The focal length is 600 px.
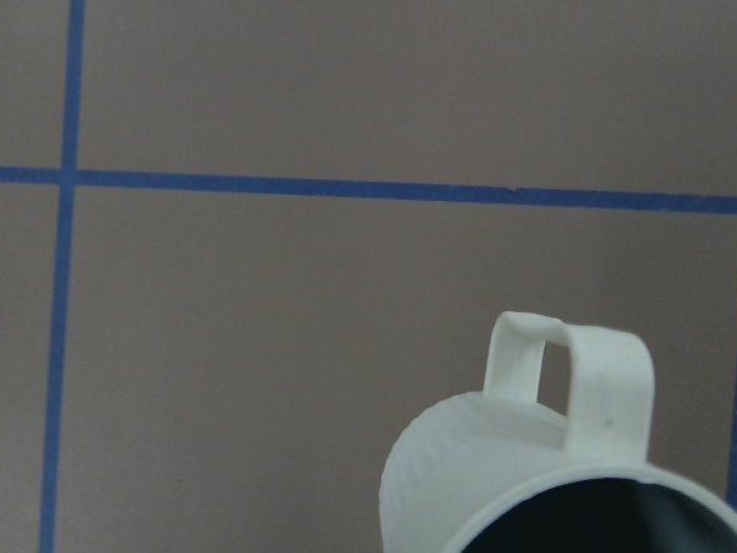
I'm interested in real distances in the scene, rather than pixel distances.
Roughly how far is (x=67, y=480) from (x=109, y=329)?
0.098 metres

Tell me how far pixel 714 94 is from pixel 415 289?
198mm

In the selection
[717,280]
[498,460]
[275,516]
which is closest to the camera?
[498,460]

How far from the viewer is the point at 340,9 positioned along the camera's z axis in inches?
13.64

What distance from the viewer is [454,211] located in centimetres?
34.4

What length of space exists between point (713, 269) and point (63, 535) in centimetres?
41.6

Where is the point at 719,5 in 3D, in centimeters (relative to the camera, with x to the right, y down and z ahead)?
(19.5, -15.0, 33.1)

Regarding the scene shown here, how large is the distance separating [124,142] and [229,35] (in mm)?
91

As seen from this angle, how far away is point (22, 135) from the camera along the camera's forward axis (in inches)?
14.27

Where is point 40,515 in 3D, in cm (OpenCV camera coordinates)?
(-20.5, 14.9, 36.7)

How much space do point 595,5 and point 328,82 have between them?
15.7 cm

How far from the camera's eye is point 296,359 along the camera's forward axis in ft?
1.157

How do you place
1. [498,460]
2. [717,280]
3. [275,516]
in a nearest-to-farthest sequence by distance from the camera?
[498,460] → [717,280] → [275,516]

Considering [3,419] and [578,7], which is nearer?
[578,7]

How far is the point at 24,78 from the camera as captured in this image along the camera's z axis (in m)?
0.362

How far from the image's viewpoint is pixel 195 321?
35.7 centimetres

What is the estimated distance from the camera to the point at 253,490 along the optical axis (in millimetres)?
356

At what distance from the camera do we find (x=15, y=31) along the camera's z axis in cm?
36.1

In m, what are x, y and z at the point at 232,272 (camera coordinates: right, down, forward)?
(-0.082, -0.003, 0.355)

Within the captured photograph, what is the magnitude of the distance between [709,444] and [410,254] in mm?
198

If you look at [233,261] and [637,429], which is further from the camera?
[233,261]

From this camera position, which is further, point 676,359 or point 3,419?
point 3,419

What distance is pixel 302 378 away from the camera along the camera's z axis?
0.353 metres
